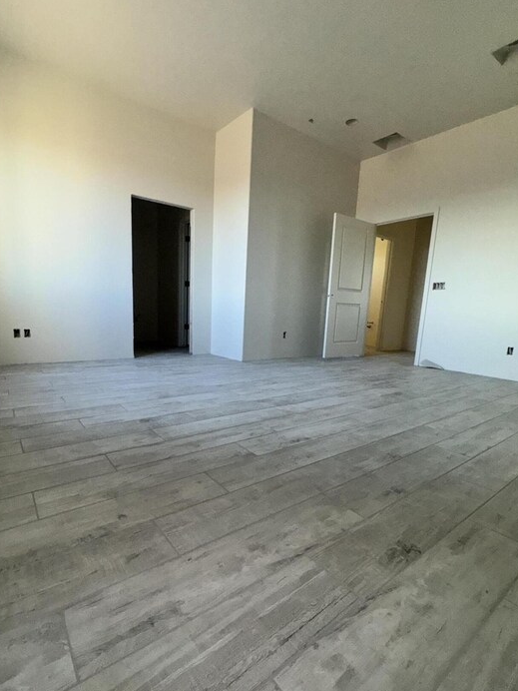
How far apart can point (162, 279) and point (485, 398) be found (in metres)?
5.25

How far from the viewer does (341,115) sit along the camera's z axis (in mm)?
4396

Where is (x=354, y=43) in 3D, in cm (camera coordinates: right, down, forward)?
(83, -262, 325)

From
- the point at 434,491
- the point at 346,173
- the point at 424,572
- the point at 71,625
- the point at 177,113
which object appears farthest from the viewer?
the point at 346,173

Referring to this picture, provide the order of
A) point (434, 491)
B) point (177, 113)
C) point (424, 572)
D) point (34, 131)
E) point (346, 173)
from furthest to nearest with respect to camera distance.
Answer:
1. point (346, 173)
2. point (177, 113)
3. point (34, 131)
4. point (434, 491)
5. point (424, 572)

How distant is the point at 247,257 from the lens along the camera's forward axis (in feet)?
14.6

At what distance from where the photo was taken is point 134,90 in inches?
155

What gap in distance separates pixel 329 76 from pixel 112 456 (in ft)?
13.5

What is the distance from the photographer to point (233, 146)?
4588 mm

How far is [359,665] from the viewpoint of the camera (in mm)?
672

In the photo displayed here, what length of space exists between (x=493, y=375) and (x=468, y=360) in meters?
0.33

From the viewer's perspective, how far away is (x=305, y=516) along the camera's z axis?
118 centimetres

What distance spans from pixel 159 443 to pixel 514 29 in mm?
4210

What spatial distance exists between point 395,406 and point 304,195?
3474mm

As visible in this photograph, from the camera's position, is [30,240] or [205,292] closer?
[30,240]

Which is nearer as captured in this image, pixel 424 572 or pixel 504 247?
pixel 424 572

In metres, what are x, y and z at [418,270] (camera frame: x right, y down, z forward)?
(3.11, -1.43, 6.93)

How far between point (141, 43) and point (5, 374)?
3.27 meters

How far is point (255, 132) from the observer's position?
4327mm

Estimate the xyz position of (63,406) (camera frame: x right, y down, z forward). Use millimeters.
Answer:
(-1366, 436, 2269)

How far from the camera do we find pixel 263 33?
10.2 ft

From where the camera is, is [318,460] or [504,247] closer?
[318,460]

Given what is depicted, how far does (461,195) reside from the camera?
4521 millimetres
